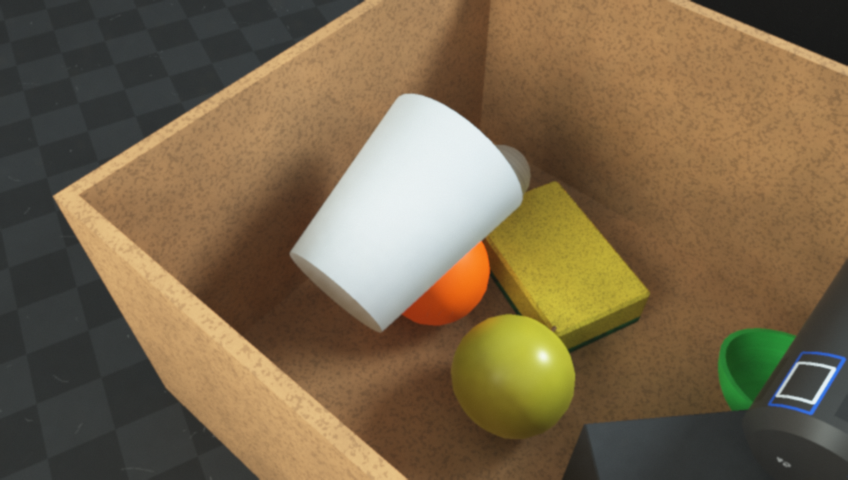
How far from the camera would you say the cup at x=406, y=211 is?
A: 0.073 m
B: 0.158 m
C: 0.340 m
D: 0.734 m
C
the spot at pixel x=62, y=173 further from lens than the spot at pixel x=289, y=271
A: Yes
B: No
A
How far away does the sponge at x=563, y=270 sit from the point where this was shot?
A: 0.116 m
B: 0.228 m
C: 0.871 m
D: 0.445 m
D
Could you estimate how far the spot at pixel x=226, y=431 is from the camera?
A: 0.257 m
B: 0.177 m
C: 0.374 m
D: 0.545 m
C
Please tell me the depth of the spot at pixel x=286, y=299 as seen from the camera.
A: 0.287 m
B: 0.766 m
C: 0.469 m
C
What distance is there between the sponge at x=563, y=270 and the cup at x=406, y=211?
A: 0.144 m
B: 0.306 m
A
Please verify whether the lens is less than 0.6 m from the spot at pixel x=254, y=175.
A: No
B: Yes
B
